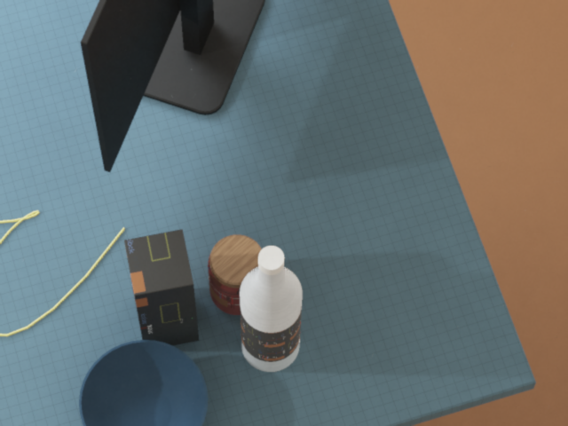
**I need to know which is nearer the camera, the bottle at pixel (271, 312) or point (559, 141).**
That would be the bottle at pixel (271, 312).

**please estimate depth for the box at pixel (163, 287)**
Its depth is about 2.26 metres.

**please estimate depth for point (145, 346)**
Its depth is about 2.39 metres.

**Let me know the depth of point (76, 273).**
Point (76, 273) sits about 2.48 metres away.

